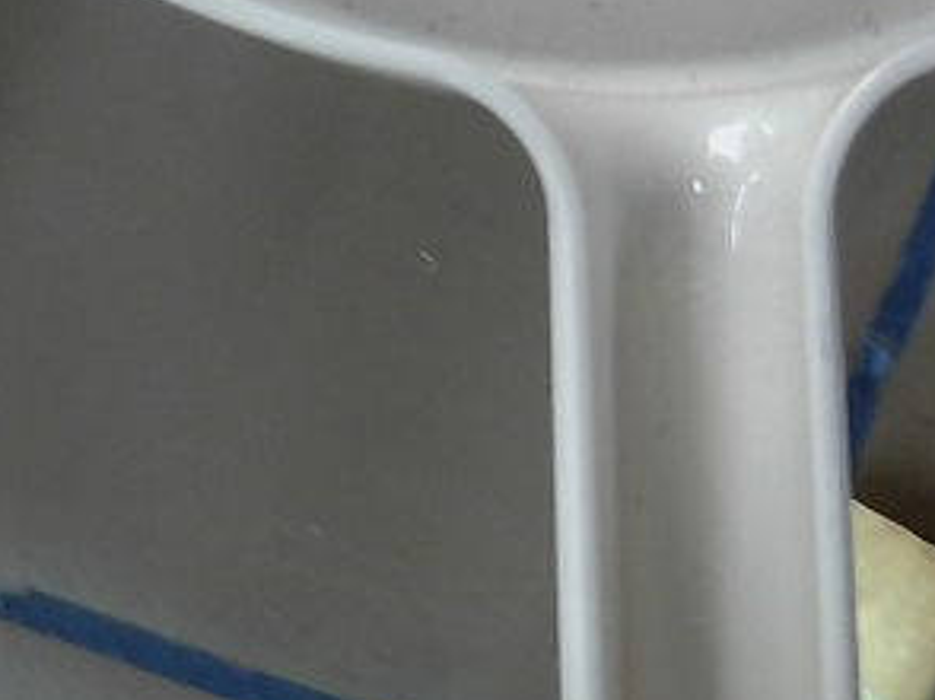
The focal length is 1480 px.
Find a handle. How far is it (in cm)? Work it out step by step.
Pixel: (698, 351)
Opposite edges: (563, 652), (849, 642)
Size in the image = √((849 - 563)² + (652 - 642)²) = 286 px
Physical size ≈ 2.8 cm
Distance = focal length · physical size / size in the image = 1480 · 2.8 / 286 = 14.5 cm
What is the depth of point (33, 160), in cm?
39.5
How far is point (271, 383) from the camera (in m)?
0.402
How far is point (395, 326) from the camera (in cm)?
40.0
